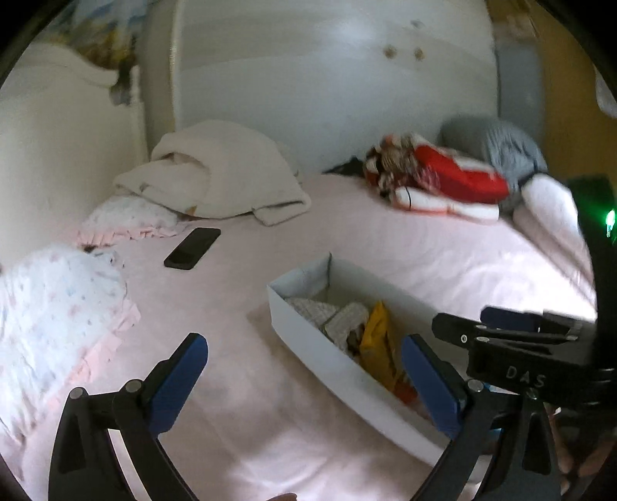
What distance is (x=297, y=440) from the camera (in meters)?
0.20

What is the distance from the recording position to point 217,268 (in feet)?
1.49

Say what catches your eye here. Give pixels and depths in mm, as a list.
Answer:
- red patterned quilt (444, 181): 578 mm
- black phone (193, 249): 505 mm
- yellow packet (376, 347): 199 mm
- folded white blanket (220, 174): 629 mm
- long white box (328, 370): 206 mm

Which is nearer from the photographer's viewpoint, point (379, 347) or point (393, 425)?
point (393, 425)

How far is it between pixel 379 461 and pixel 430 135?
1394 millimetres

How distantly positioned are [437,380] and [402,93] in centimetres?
130.9

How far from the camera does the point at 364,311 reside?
0.25 m

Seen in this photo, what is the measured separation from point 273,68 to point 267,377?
3.923 feet

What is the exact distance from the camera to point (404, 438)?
0.476 ft

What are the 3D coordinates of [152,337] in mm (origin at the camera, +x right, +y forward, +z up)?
(-239, 303, -109)

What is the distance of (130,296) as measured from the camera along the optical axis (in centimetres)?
35.9

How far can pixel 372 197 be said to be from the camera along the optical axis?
0.80 m

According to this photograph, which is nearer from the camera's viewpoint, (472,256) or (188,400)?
(188,400)

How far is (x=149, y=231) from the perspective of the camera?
1.840 ft

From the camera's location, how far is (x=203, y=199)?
620 millimetres

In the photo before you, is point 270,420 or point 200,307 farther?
point 200,307

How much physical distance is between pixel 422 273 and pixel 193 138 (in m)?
0.79

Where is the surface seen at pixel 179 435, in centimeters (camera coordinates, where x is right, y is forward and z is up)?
(-14.2, 18.9, -19.0)
